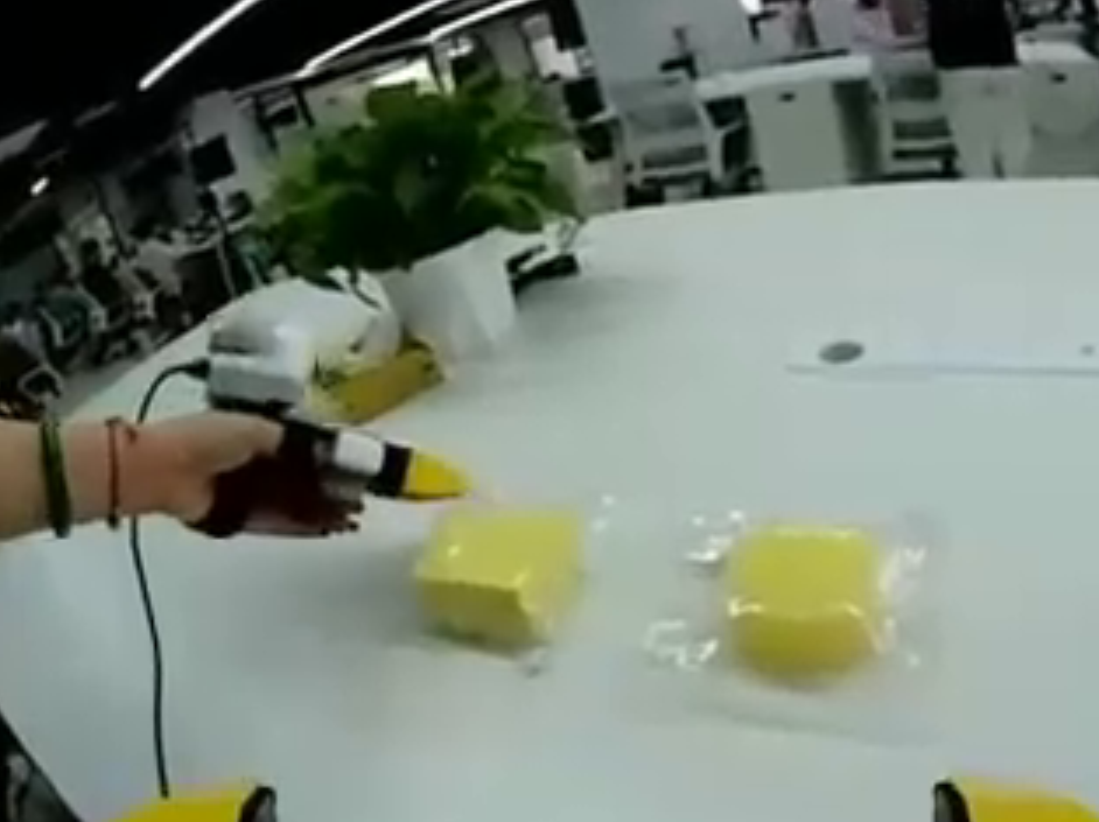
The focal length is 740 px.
1. Reading this photo right to left, which comes first, the yellow silicone block at (803, 613) or the potted plant?
The yellow silicone block
2. Flicking between left and right images of a stereo camera here, which would appear to jump less: the yellow silicone block at (803, 613) or the potted plant?
The potted plant
3. Packing a shelf left to right in the order shown in the photo, does the potted plant go in before or after the yellow silicone block at (803, 613)?
Before
